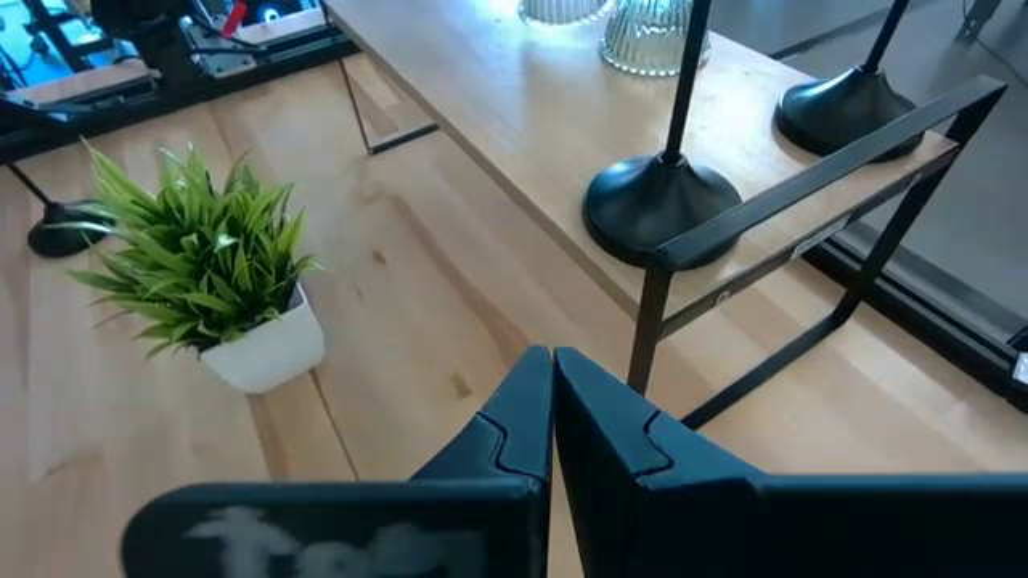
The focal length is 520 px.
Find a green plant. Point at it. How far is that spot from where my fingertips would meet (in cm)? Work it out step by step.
Where the fingertips would meet: at (561, 373), depth: about 10.9 cm
Green plant: at (204, 270), depth: about 26.6 cm
Forward = object depth - fingertip depth = 26.6 - 10.9 = 15.7 cm
Right of the fingertips: about -16.8 cm
Down from the fingertips: about -2.6 cm
Straight-line distance = sqrt(forward^2 + right^2 + down^2) = sqrt(15.7^2 + (-16.8)^2 + (-2.6)^2) = 23.1 cm
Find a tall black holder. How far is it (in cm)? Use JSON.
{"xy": [654, 195], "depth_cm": 21.0}
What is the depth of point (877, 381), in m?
0.329
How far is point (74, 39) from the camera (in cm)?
234.1
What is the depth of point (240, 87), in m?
0.633
